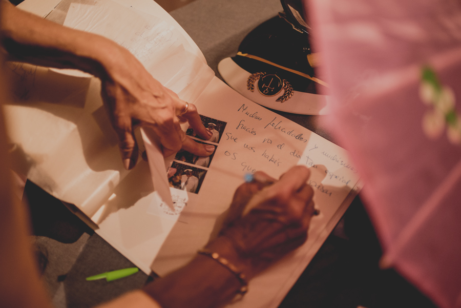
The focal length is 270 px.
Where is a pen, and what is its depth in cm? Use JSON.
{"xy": [267, 183], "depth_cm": 38.2}
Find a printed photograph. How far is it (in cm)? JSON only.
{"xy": [195, 158], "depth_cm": 45.1}
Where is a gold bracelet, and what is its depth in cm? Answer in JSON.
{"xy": [228, 267], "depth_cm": 33.4}
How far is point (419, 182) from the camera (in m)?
0.209
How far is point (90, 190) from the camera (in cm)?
38.2
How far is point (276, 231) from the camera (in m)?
0.352
